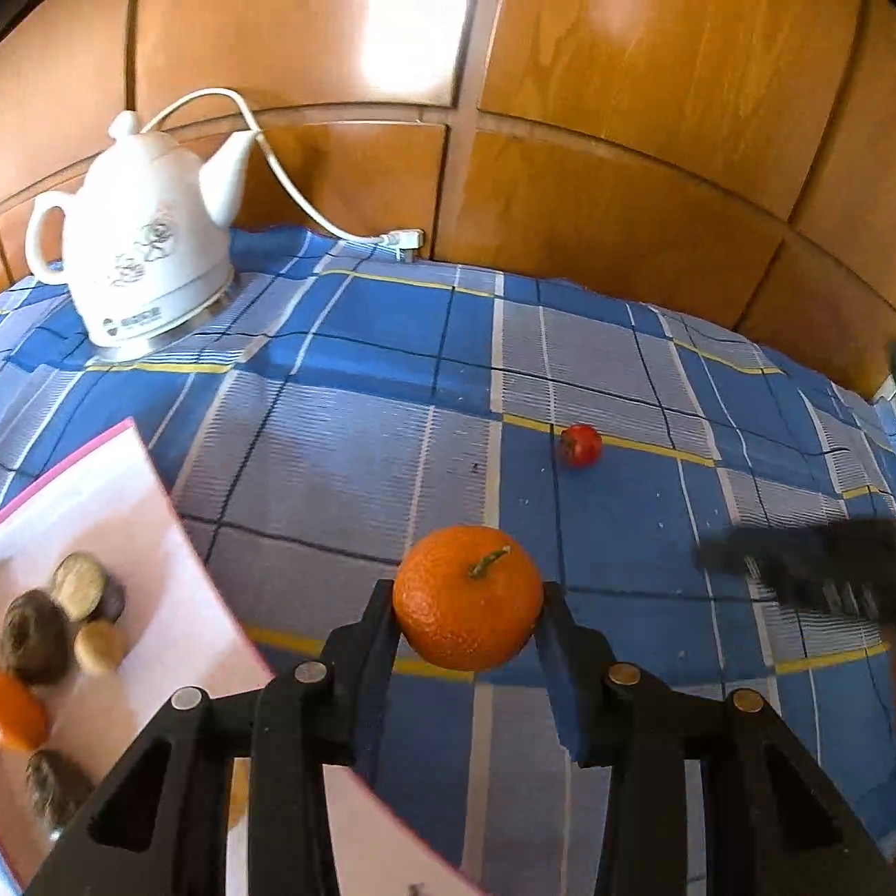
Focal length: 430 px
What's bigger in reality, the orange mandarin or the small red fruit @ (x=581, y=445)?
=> the orange mandarin
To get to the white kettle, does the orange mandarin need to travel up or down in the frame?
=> up
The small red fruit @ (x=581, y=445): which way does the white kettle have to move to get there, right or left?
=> right
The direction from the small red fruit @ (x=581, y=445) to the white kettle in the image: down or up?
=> up
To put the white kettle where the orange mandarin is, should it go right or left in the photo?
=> right
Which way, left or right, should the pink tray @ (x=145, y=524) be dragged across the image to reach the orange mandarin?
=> right
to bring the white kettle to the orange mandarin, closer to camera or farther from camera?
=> closer
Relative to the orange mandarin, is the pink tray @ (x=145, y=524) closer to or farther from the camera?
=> farther
